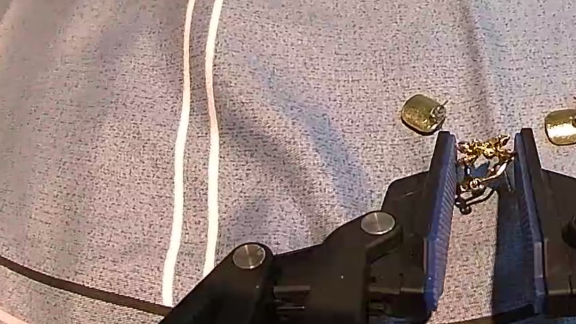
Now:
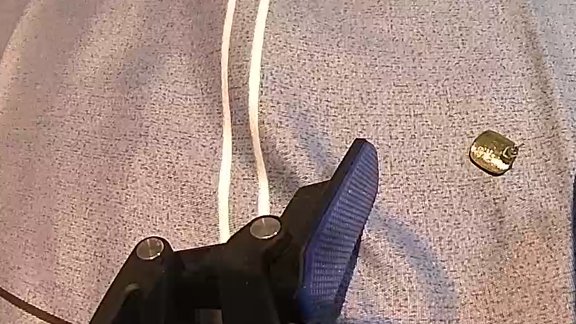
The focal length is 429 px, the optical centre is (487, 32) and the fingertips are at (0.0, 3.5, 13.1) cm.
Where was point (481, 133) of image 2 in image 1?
[412, 97]
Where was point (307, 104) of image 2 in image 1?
[256, 65]
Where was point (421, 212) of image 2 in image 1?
[354, 165]
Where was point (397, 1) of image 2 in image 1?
out of view
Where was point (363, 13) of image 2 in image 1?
out of view
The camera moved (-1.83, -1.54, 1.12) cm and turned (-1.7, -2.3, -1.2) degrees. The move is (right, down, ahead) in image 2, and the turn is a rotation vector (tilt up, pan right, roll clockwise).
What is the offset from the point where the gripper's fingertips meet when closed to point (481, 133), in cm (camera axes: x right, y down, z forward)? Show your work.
Match in image 1: (412, 97)
Lens distortion: small
Without the rotation = (412, 97) rotated by (1.7, 2.3, 1.2) degrees = (429, 82)
Disparity in x = 429 − 481 = -52 px
Pixels from centre = 429 − 487 = -58 px
Depth = (focal length × move right − pixels from centre × move ahead) / disparity = (429 × (-1.83) − (-58) × 1.12) / (-52) = (-785.07 − (-64.96)) / (-52) = -720.11 / (-52) = 13.8 cm
Right of the camera = (x − centre x) × depth / focal length = (481 − 487) × 13.8 / 429 = -0.2 cm
Down from the camera = (y − centre y) × depth / focal length = (133 − 32) × 13.8 / 429 = 3.2 cm
From the fingertips = (right, down, depth) − fingertips = (-0.2, 3.2, 13.8) − (0.0, 3.5, 13.1) = (-0.2, -0.3, 0.7) cm
Would closing now pinch that exact spot? maybe
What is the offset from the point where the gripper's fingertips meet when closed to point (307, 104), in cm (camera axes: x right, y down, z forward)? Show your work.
Match in image 1: (256, 65)
Lens distortion: significant, but it mostly cancels in the depth
Without the rotation = (256, 65) rotated by (1.7, 2.3, 1.2) degrees = (278, 47)
Disparity in y = 47 − 104 = -57 px
Pixels from centre = 47 − 32 = 15 px
Depth = (focal length × move down − pixels from centre × move ahead) / disparity = (429 × (-1.54) − 15 × 1.12) / (-57) = (-660.66 − 16.8) / (-57) = -677.46 / (-57) = 11.9 cm
Right of the camera ≈ -5.4 cm
Down from the camera ≈ 2.1 cm
From the fingertips = (right, down, depth) − fingertips = (-5.4, 2.1, 11.9) − (0.0, 3.5, 13.1) = (-5.4, -1.4, -1.2) cm
Would closing now pinch that exact spot? no
